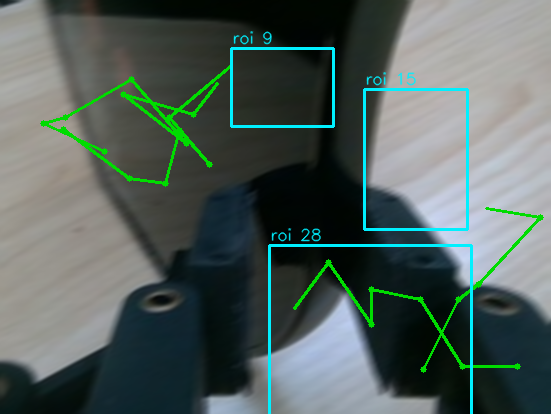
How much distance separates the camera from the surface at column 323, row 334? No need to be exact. 170 mm.
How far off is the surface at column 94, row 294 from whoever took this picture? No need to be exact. 186 mm.
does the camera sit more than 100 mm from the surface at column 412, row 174 Yes.
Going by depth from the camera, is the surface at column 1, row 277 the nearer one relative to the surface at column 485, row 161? Yes.
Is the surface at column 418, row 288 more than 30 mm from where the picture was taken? Yes.
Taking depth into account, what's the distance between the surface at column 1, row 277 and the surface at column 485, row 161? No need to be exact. 217 mm.
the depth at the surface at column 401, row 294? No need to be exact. 75 mm.
